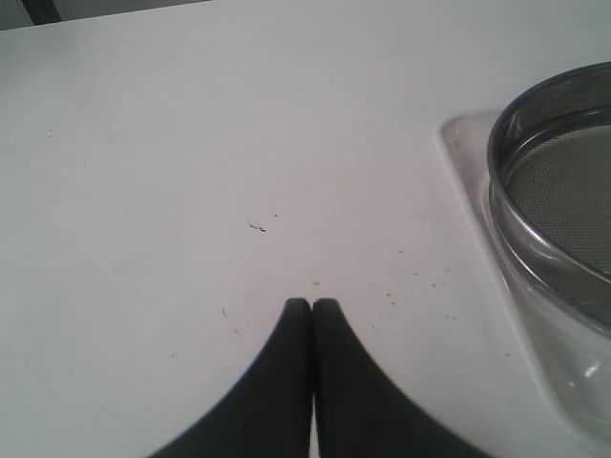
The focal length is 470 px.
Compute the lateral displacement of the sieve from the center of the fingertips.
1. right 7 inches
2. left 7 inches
1.
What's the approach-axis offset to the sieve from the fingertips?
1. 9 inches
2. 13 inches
1.
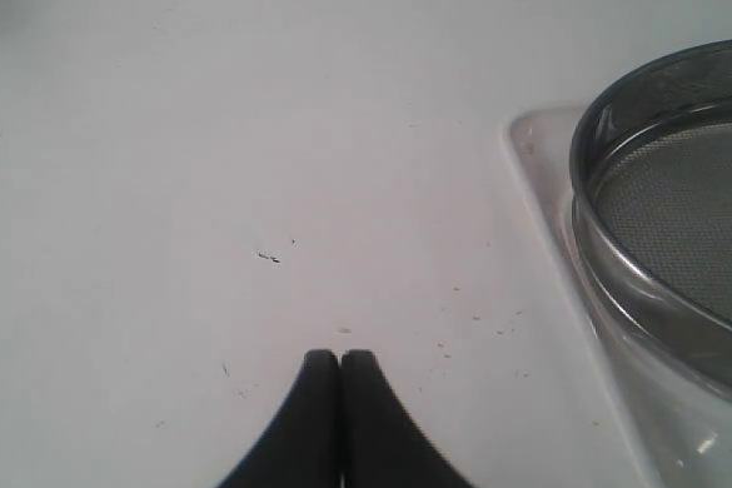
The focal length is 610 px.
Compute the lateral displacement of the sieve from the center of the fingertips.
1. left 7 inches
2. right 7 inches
2.
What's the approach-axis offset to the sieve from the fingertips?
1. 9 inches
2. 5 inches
1.
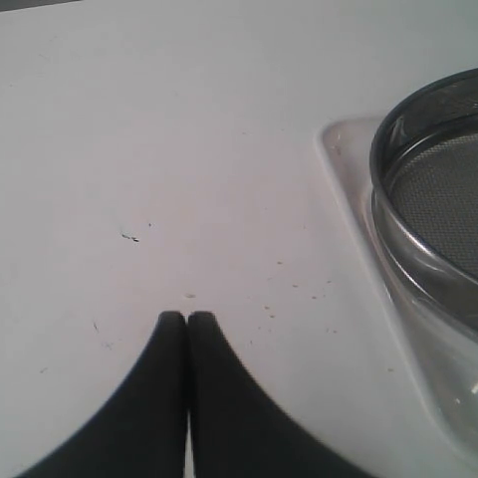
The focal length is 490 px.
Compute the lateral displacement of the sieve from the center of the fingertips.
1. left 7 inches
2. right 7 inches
2.
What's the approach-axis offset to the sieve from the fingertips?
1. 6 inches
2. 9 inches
2.
